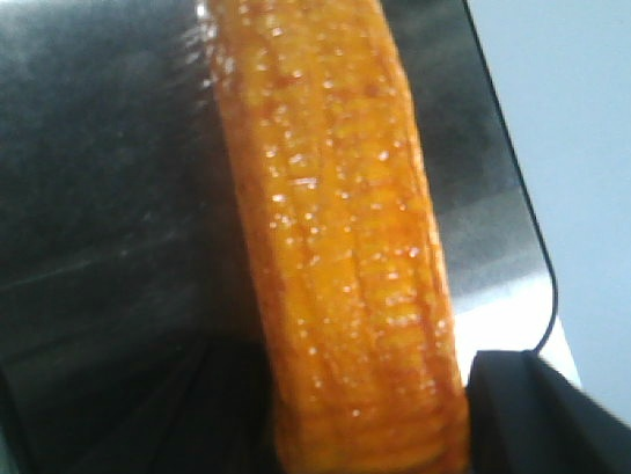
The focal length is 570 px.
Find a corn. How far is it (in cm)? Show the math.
Position in the image: (315, 97)
Edge pixels: (252, 273), (439, 241)
Size in pixels = sqrt((439 - 252)**2 + (273 - 241)**2) = 190 px
Real size ~ 3.5 cm
Distance = focal length * real size / size in pixels = 570 * 3.5 / 190 = 10.5 cm
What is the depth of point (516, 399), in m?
0.095
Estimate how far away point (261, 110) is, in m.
0.101
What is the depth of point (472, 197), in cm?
15.7
